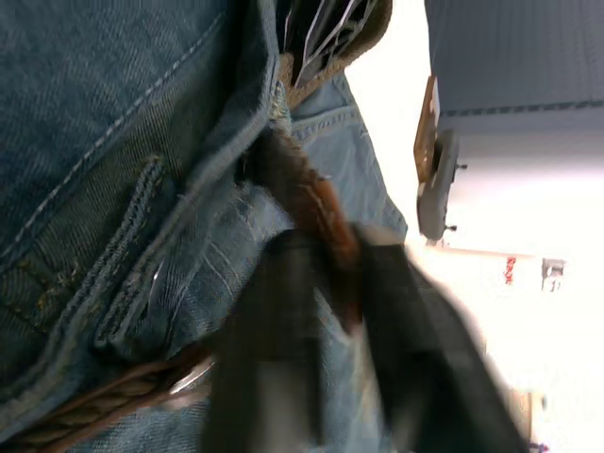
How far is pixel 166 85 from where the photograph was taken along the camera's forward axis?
0.112m

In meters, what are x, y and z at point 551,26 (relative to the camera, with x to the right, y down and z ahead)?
(0.584, -0.455, 0.848)

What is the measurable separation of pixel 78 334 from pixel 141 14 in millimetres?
88

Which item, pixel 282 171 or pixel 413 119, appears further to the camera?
pixel 413 119

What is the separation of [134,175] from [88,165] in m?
0.012

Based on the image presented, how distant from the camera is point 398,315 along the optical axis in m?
0.066

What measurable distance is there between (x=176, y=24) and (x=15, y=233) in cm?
7.7

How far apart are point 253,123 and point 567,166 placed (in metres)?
0.961

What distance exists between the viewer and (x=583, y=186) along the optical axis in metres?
0.823

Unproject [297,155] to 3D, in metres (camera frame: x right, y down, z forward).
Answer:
(-0.001, -0.019, 0.105)

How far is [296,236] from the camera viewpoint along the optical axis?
0.084m

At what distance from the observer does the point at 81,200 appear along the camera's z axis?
91 mm

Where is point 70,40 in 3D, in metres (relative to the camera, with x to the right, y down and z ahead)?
(-0.056, -0.044, 0.088)

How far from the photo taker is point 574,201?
0.812 meters

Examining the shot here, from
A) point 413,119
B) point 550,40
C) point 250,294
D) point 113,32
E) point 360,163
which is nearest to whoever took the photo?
point 250,294

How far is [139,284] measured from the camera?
99mm

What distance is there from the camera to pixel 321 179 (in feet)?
0.302

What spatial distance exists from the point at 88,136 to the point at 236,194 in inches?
2.02

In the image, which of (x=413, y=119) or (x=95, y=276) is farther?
(x=413, y=119)

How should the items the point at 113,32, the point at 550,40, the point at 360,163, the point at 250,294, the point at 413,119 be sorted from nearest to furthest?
the point at 250,294, the point at 113,32, the point at 360,163, the point at 413,119, the point at 550,40

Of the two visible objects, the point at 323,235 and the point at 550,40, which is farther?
the point at 550,40

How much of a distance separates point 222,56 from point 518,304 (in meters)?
0.620

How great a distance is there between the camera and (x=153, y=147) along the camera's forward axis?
4.23 inches
